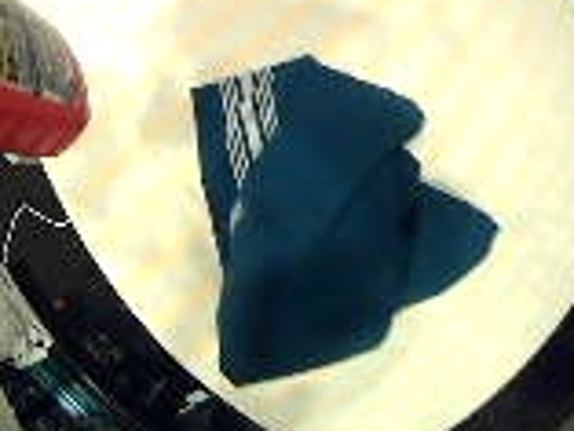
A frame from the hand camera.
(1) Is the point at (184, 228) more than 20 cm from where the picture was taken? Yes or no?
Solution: yes
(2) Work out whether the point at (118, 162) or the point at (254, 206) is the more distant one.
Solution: the point at (118, 162)
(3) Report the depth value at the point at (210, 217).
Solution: ~34.3 cm
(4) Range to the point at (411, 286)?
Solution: ~29.0 cm
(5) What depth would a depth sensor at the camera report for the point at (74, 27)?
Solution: ~28.9 cm
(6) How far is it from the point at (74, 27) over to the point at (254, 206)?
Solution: ~39.9 cm
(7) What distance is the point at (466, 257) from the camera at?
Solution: ~28.9 cm
